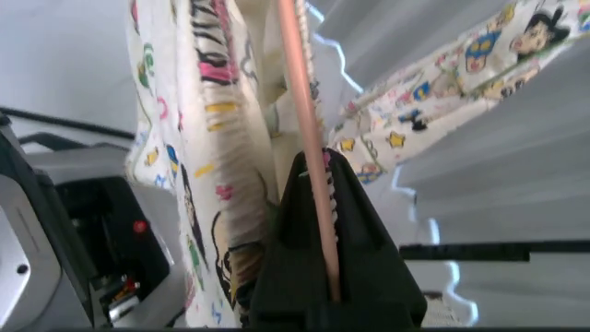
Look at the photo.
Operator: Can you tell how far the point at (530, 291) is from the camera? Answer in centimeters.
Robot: 115.8
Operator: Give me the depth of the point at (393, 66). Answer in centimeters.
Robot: 125.0
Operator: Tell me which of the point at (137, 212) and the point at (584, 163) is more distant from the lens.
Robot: point at (584, 163)
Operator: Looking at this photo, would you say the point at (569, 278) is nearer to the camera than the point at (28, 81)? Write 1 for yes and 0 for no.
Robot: 0
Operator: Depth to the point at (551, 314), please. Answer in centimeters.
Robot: 113.4
